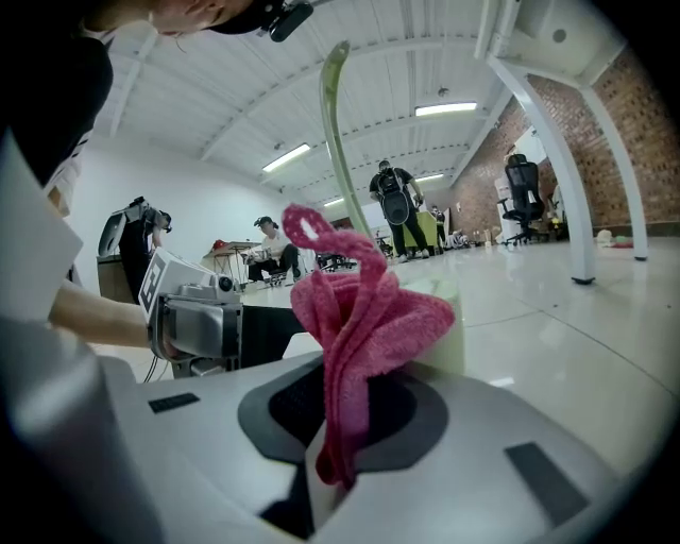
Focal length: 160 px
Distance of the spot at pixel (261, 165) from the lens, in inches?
130.4 inches.
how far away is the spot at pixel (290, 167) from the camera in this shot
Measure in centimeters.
It's roughly 355.1 centimeters from the lens.
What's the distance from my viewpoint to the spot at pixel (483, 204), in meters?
3.371 meters from the camera.
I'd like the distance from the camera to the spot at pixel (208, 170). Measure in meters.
It's about 2.419 meters away.
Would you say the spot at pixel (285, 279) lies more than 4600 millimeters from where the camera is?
No.
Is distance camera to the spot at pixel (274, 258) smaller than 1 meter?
No.
